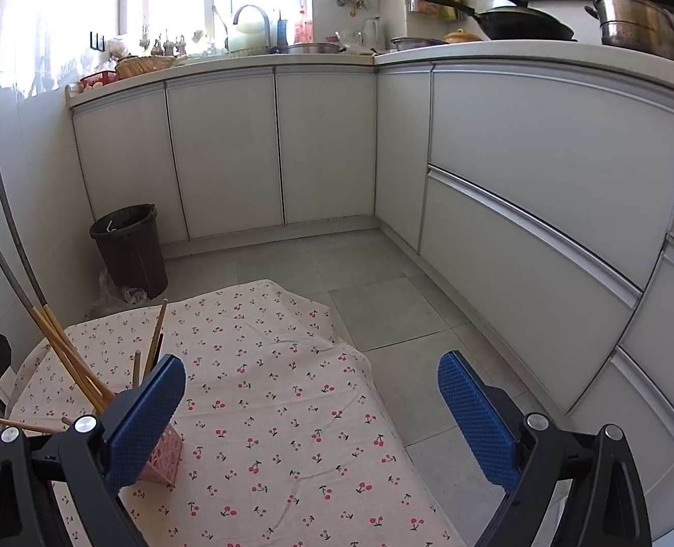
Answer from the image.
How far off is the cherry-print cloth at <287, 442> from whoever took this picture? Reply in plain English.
Roughly 34.0 centimeters from the viewpoint.
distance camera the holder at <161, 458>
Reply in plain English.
It's 26.1 centimeters away.
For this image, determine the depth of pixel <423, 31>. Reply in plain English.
118.0 centimeters from the camera.
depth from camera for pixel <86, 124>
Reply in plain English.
I'd say 79.8 centimeters.
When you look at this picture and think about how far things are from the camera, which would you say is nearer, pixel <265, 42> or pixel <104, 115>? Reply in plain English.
Pixel <104, 115>, I think.
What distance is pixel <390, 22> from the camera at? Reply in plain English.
Pixel <390, 22> sits about 125.2 centimeters away.
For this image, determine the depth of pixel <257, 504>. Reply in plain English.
Somewhere near 26.7 centimeters.
